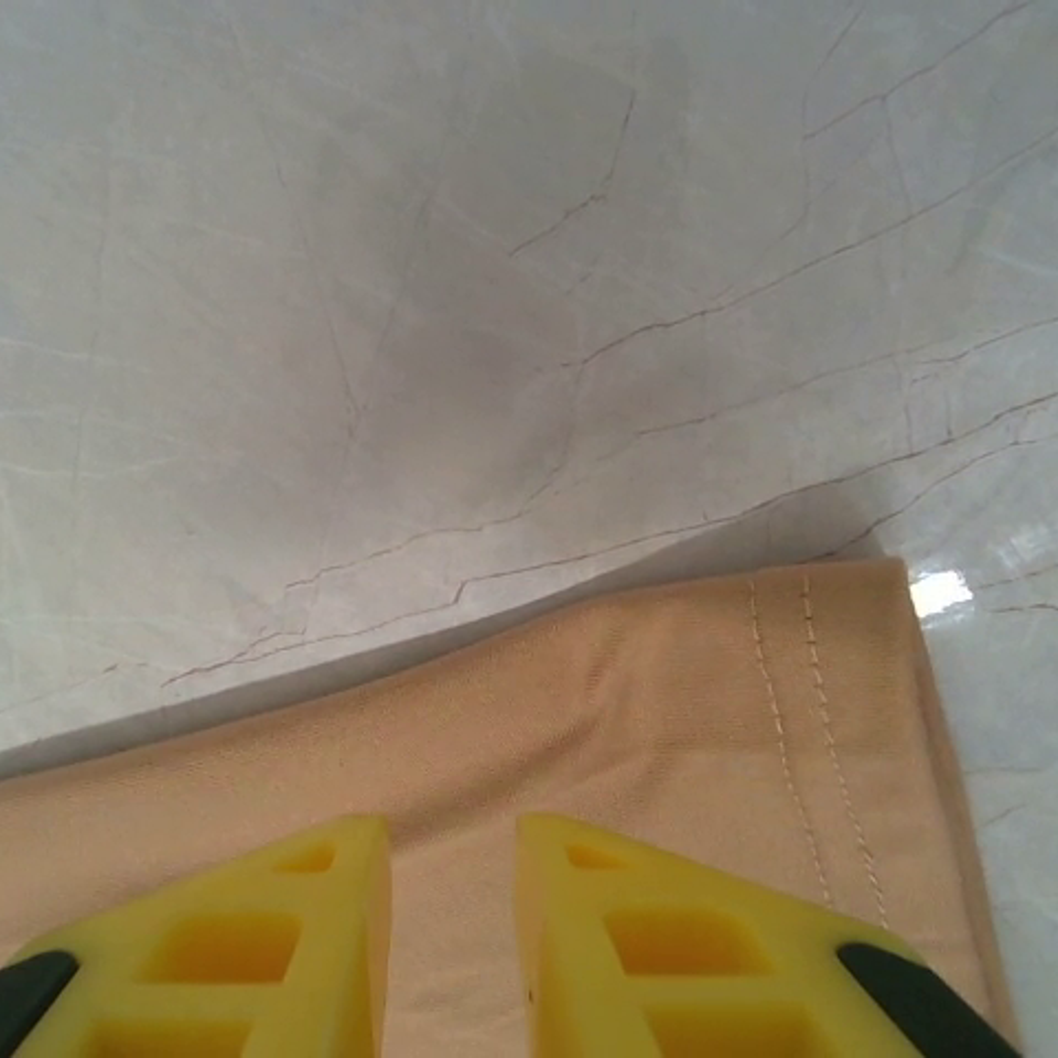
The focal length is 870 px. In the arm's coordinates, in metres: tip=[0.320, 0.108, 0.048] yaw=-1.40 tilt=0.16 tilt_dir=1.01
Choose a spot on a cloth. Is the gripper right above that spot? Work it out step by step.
Cloth: at (622, 706)
Spot straight below the gripper: (477, 681)
Error right in the image ≈ 0.022 m
Error up in the image ≈ -0.004 m
Image right, in the arm's axes = (cos(yaw), sin(yaw)) = (cos(-1.40), sin(-1.40)) = (0.170, -0.985)
Image up, in the arm's axes = (-sin(yaw), cos(yaw)) = (0.985, 0.170)
Move = error right × image right + error up × image up = 0.022 × (0.170, -0.985) + (-0.004) × (0.985, 0.170) = (0.000, -0.022) m
New position = tip + move = (0.320, 0.108) + (0.000, -0.022) = (0.320, 0.086) m
Length of the move = √(0.000² + (-0.022)²) = 0.022 m
Lined up (within 0.02 m)? 0.022 ≥ 0.02, so no
